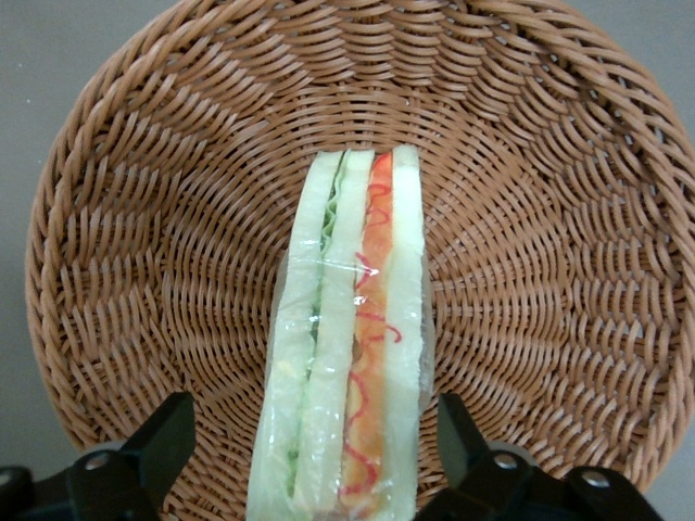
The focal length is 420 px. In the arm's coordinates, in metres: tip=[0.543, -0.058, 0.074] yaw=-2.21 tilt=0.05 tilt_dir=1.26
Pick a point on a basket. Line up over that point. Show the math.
Basket: at (140, 250)
Going straight down, the gripper lands at: (319, 401)
Error right in the image ≈ -0.097 m
Error up in the image ≈ 0.051 m
Image right, in the arm's axes = (cos(yaw), sin(yaw)) = (cos(-2.21), sin(-2.21)) = (-0.597, -0.803)
Image up, in the arm's axes = (-sin(yaw), cos(yaw)) = (0.803, -0.597)
Move = error right · image right + error up · image up = -0.097 · (-0.597, -0.803) + 0.051 · (0.803, -0.597) = (0.099, 0.047) m
Goal = tip + move = (0.543, -0.058) + (0.099, 0.047) = (0.642, -0.011) m
Length of the move = √(0.099² + 0.047²) = 0.110 m
Lined up already (within 0.02 m)? 0.110 ≥ 0.02, so no
